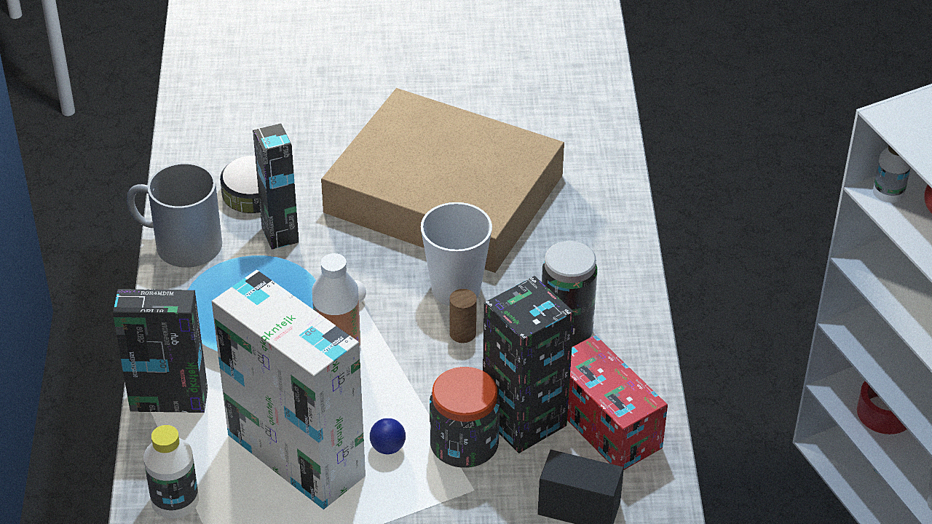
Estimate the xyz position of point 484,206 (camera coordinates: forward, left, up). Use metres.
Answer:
(2.494, -0.024, 0.072)

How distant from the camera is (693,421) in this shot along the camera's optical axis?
11.570 feet

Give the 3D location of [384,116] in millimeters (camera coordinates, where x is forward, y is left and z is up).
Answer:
(2621, 111, 197)

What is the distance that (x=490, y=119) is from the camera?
2.618 m

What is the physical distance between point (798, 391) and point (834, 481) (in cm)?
22.0

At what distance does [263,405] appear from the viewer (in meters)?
2.182

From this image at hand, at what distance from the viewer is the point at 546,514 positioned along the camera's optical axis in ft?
7.243

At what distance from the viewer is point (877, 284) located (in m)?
3.114

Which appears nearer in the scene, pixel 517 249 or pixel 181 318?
pixel 181 318

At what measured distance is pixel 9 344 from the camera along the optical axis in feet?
10.826

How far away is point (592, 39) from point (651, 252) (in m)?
0.455

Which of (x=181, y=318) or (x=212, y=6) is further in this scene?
(x=212, y=6)

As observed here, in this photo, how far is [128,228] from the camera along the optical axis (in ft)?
12.741

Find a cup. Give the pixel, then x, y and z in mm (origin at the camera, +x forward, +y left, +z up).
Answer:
[456, 247], at (2467, 13, 18)

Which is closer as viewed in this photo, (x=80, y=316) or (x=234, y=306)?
(x=234, y=306)

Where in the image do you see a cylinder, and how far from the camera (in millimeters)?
(462,315), 2371 millimeters

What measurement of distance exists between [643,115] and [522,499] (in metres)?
2.029

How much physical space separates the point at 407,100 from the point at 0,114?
94.2 centimetres

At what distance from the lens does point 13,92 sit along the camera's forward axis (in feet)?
13.740
